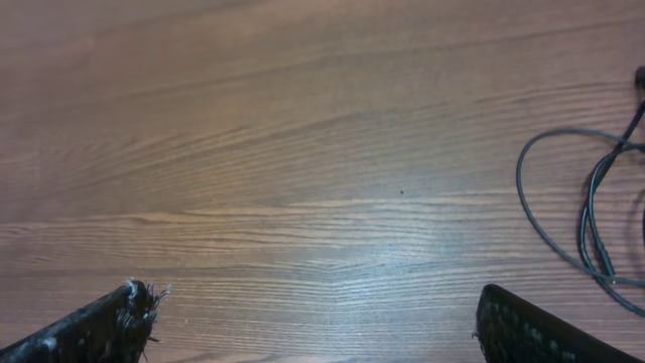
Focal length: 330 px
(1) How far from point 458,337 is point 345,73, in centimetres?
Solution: 34.3 centimetres
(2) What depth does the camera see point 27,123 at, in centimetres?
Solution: 57.0 centimetres
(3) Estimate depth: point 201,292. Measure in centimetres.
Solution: 37.8 centimetres
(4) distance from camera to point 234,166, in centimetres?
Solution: 43.4 centimetres
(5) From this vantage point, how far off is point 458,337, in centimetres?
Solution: 30.4 centimetres
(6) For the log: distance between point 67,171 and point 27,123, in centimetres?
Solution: 16.4 centimetres
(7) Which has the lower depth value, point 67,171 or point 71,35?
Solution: point 67,171
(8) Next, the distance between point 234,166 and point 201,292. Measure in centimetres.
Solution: 16.1 centimetres
